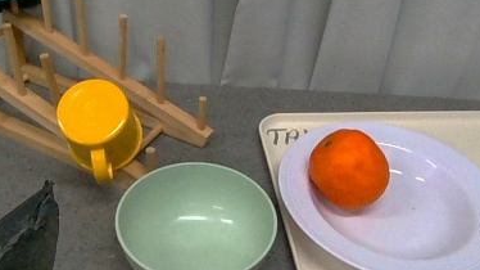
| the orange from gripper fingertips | 40 centimeters. |
